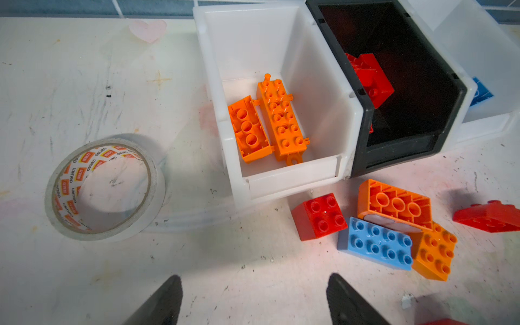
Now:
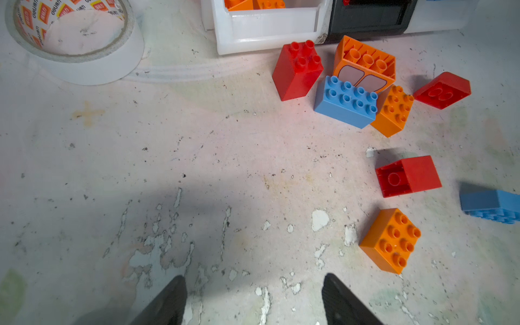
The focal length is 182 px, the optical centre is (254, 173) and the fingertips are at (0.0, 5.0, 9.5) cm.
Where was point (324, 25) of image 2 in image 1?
[346, 170]
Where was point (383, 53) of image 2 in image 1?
[415, 194]
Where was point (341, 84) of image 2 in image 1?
[368, 230]
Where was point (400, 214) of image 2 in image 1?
out of view
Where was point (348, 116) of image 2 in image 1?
[378, 261]
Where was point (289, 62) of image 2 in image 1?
[309, 222]
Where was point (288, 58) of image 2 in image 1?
[308, 218]
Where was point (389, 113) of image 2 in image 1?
[428, 261]
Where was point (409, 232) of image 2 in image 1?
out of view
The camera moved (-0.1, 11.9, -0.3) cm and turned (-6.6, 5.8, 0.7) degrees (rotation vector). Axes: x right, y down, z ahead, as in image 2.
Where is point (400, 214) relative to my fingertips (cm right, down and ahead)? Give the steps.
Match in image 1: out of view, so can't triangulate
Estimated depth ≈ 17.3 cm
Right of the camera ≈ 13.9 cm
Down from the camera ≈ 3.6 cm
Offset = (right, down, depth) - fingertips = (13.9, 3.6, 17.3) - (0.0, 5.0, 9.5) = (13.9, -1.4, 7.8) cm
Between the fingers? no
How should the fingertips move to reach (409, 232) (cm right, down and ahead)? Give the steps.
Match in image 1: out of view, so can't triangulate
Estimated depth ≈ 17.3 cm
Right of the camera ≈ 14.8 cm
Down from the camera ≈ 5.2 cm
Offset = (right, down, depth) - fingertips = (14.8, 5.2, 17.3) - (0.0, 5.0, 9.5) = (14.8, 0.2, 7.8) cm
Between the fingers? no
